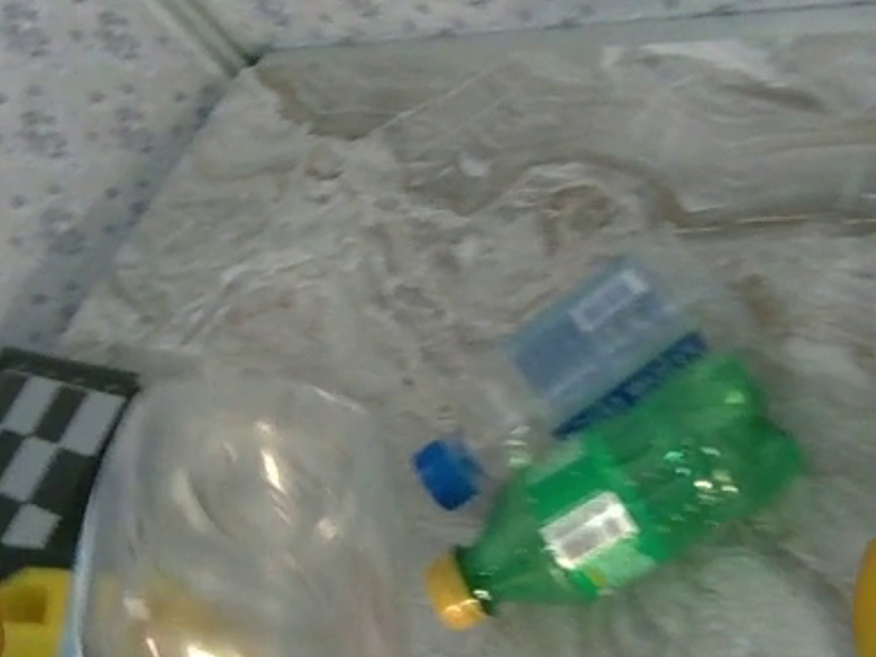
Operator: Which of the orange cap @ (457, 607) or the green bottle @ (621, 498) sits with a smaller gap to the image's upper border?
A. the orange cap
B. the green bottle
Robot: B.
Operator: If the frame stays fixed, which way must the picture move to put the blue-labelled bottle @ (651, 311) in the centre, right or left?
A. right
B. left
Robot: B.
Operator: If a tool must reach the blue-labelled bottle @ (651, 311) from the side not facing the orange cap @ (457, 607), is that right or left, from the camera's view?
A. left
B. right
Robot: B.
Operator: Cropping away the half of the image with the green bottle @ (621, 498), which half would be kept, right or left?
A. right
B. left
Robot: B.
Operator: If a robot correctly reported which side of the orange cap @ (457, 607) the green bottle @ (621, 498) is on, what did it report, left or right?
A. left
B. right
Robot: B.
